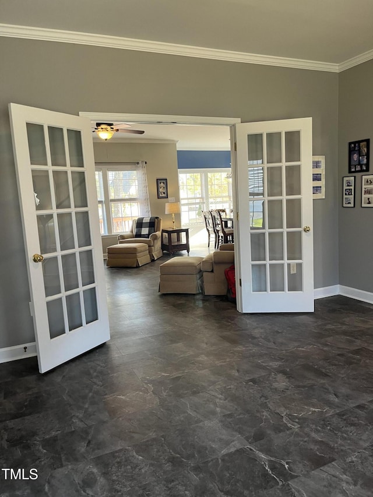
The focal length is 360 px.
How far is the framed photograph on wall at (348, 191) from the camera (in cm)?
444.1
